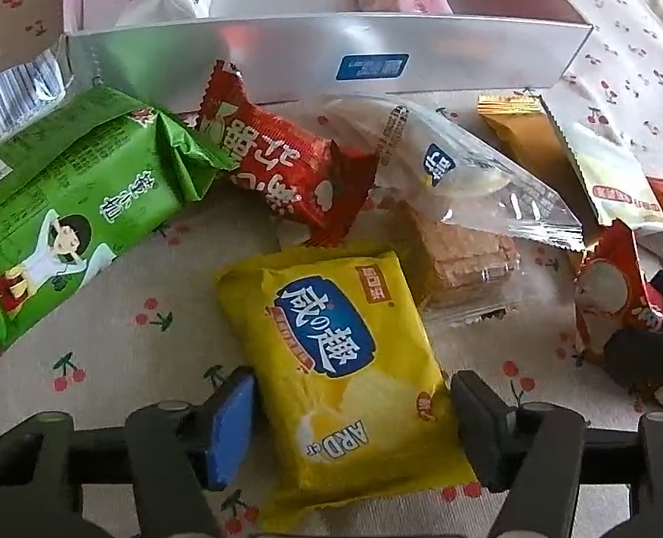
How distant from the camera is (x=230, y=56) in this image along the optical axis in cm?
20.0

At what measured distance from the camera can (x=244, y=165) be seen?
0.181 m

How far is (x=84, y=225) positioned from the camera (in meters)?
0.148

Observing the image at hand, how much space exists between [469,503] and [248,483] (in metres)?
0.067

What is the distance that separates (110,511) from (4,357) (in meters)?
0.059

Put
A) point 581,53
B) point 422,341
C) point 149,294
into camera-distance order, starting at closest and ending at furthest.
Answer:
point 422,341, point 149,294, point 581,53

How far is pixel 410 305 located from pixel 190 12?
6.03 inches

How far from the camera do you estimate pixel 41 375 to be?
0.155 metres

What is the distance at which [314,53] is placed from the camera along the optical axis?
0.212 meters

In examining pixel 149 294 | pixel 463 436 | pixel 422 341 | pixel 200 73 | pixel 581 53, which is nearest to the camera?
pixel 463 436

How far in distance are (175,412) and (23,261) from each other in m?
0.068

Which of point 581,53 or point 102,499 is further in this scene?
point 581,53

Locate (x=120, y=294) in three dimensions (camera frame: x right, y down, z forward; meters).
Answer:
(-0.069, 0.009, 0.175)

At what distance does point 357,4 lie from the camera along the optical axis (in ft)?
0.940

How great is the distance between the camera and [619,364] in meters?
0.174

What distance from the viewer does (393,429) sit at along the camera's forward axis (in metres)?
0.142

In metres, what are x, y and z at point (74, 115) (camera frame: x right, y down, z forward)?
(-0.080, -0.047, 0.156)

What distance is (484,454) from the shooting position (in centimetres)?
10.8

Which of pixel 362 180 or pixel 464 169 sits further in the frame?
pixel 362 180

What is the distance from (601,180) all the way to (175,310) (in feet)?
0.570

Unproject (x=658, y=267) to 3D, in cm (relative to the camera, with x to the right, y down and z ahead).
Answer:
(15.0, 0.0, 22.8)

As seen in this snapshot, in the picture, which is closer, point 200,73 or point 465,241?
point 465,241

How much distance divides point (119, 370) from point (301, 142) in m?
0.094
